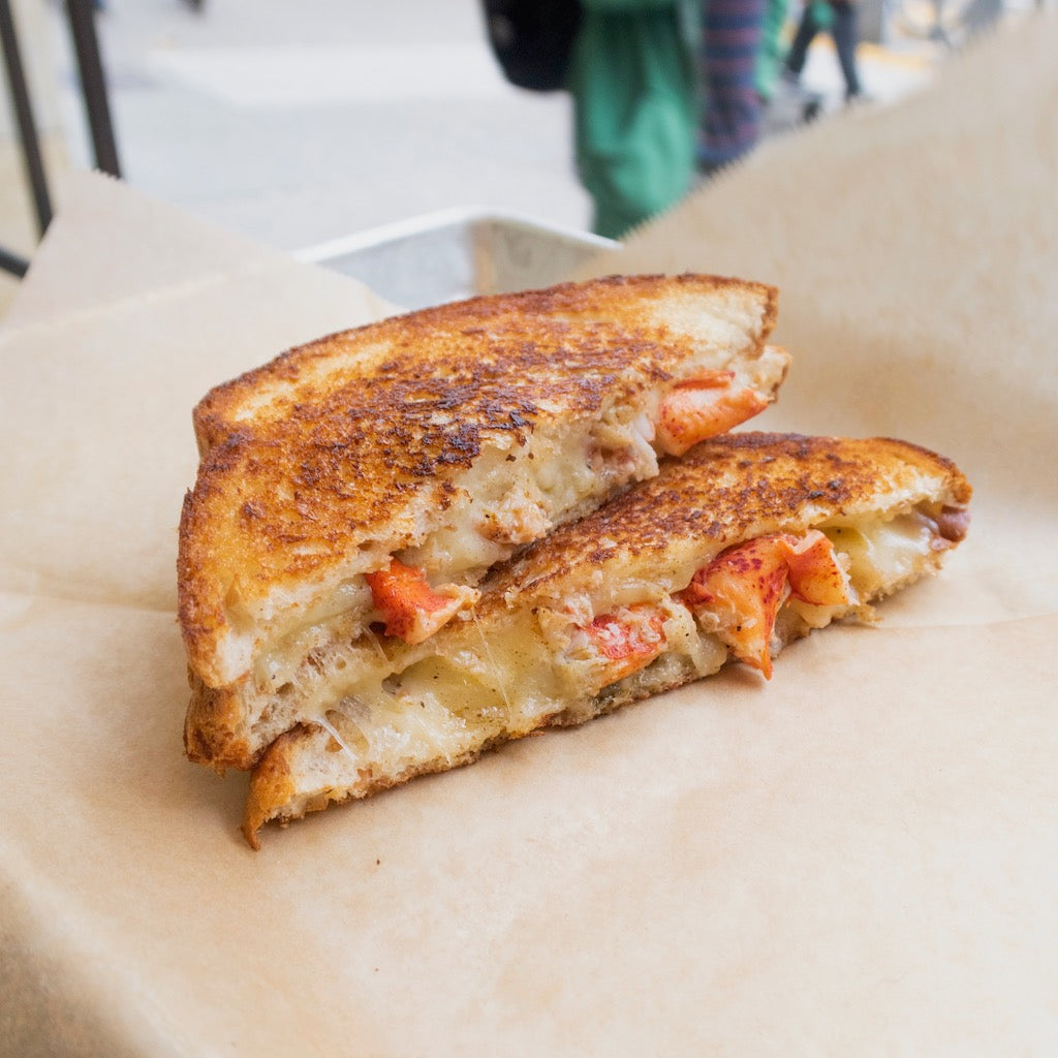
[request] the depth at the grilled cheese sandwich near x=624, y=609?
[reply] I'd estimate 32.1 centimeters.
[request] Whats the length of the grilled cheese sandwich near x=624, y=609
[reply] It measures roughly 14.0 centimeters.
